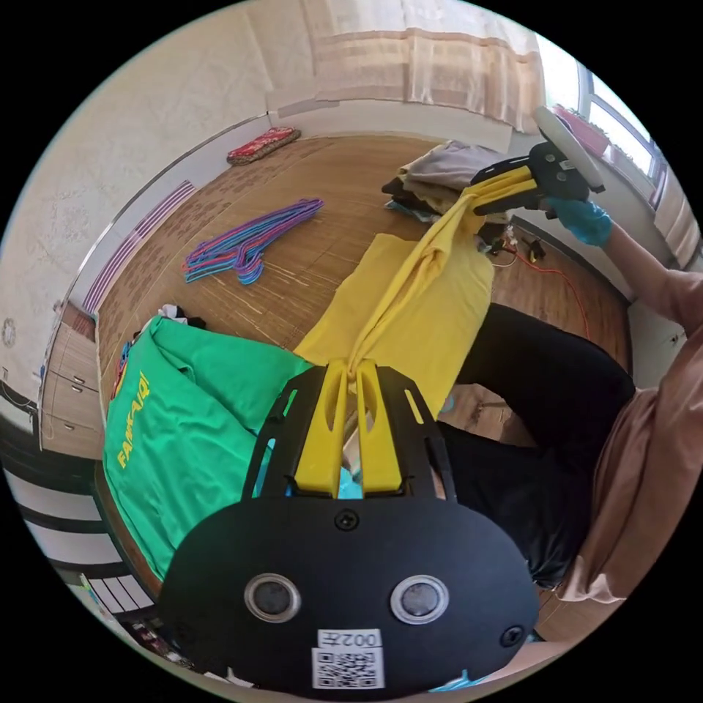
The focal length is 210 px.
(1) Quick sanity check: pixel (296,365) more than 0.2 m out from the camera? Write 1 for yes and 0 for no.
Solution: 1
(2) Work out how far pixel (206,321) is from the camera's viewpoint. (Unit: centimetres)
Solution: 42.8
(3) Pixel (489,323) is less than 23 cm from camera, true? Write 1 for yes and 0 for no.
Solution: 0
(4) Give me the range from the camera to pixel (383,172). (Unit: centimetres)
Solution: 61.2
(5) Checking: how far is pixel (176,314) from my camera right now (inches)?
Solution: 16.3
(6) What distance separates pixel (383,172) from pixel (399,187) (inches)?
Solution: 14.9
